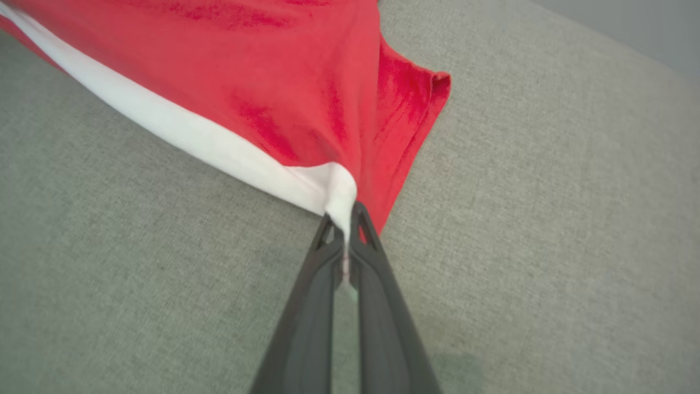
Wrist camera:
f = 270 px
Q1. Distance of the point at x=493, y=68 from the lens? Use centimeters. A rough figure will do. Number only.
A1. 19

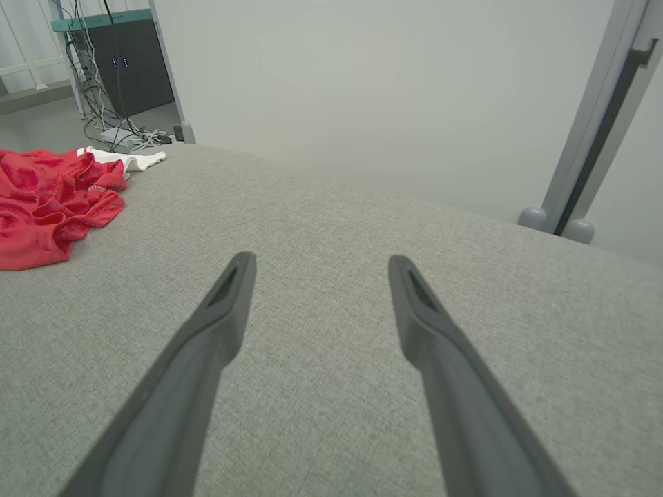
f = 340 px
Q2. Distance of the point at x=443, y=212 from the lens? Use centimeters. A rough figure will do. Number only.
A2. 36

